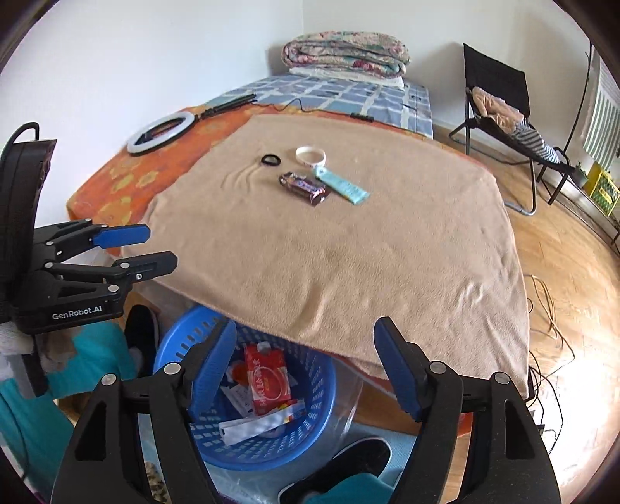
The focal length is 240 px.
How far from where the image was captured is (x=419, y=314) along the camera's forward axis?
25.3cm

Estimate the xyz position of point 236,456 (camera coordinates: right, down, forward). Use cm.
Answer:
(-8.9, 25.8, 22.0)

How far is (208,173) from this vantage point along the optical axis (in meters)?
0.412

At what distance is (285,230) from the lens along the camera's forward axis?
0.322 meters

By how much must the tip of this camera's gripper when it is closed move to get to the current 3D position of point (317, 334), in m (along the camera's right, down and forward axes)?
(0.012, 0.043, 0.110)

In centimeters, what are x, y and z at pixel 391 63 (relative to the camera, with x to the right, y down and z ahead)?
(46.8, -104.4, 90.3)

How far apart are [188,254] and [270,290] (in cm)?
13.2

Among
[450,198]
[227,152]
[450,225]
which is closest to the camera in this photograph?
[450,225]

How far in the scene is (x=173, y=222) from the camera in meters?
0.340

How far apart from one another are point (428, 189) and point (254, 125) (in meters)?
0.449

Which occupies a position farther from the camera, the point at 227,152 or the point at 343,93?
the point at 343,93

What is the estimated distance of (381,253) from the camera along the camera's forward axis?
29.9 centimetres

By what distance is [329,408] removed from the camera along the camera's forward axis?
237 mm

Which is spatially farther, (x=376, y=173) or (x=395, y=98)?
(x=395, y=98)

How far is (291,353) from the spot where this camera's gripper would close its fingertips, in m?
0.355

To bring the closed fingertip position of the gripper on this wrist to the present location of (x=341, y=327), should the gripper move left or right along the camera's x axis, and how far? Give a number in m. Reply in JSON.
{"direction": "right", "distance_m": 0.037}

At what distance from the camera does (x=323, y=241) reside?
0.309m

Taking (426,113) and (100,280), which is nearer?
(100,280)

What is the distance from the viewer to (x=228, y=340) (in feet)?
0.329

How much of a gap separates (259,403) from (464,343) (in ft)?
1.187

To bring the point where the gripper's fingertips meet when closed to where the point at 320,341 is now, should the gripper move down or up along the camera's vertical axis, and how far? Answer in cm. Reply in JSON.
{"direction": "down", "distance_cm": 4.9}

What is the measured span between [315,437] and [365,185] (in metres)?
0.378

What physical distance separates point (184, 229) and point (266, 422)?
0.342 meters

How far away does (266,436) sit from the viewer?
36.1 centimetres

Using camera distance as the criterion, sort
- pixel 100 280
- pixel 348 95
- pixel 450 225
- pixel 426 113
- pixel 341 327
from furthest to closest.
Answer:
pixel 348 95 → pixel 426 113 → pixel 450 225 → pixel 341 327 → pixel 100 280

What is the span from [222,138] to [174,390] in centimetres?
60.7

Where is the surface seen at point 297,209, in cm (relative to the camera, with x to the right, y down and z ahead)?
(-1.1, -7.1, 34.7)
